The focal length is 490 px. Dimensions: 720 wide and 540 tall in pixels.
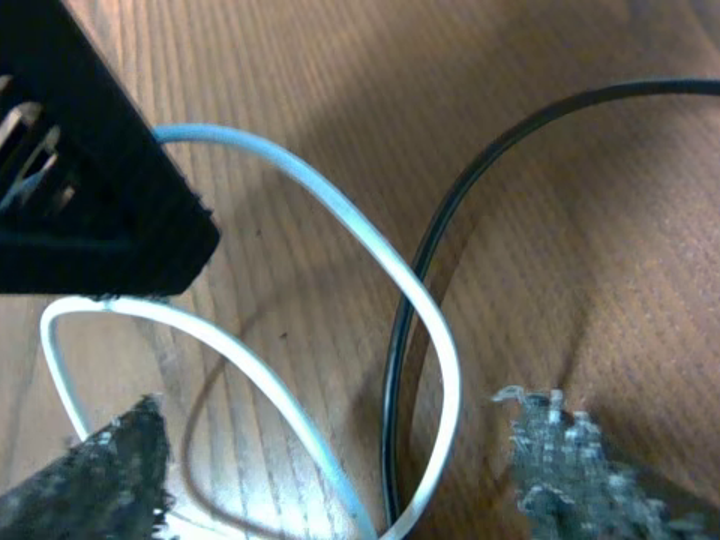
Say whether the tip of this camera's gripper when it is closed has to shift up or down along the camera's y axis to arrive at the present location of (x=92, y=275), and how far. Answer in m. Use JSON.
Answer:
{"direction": "up", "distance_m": 0.034}

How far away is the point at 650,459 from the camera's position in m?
0.121

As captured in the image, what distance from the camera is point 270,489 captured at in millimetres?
137

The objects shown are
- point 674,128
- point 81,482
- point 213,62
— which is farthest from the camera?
point 213,62

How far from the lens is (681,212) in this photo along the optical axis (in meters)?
0.141

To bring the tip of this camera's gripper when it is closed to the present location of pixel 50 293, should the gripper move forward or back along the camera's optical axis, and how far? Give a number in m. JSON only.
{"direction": "back", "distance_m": 0.024}

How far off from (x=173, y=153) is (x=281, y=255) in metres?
0.070

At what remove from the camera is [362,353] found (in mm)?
146

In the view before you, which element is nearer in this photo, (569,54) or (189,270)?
(189,270)

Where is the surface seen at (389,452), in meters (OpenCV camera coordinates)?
(0.008, 0.049, 0.132)

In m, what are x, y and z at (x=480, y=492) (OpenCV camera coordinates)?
(0.031, 0.057, 0.126)

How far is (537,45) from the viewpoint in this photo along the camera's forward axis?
0.171m

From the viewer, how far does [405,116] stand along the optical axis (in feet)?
0.567

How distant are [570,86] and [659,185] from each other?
1.72 inches

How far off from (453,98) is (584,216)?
0.060 m

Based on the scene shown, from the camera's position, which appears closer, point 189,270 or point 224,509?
point 189,270

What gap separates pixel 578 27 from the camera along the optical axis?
0.170 metres

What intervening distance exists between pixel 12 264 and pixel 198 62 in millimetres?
169

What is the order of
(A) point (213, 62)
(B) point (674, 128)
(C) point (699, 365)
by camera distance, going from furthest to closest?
(A) point (213, 62)
(B) point (674, 128)
(C) point (699, 365)

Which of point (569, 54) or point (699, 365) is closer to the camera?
point (699, 365)

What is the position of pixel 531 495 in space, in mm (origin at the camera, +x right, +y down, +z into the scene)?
(31, 41, 90)

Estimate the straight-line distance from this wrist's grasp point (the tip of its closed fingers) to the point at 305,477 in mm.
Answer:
49

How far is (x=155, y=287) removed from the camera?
0.084m

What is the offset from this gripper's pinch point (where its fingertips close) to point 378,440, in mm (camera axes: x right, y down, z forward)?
(11, 13, 41)

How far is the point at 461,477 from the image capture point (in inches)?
5.04

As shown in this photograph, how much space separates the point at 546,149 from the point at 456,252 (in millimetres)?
44

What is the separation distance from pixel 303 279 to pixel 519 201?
72 millimetres
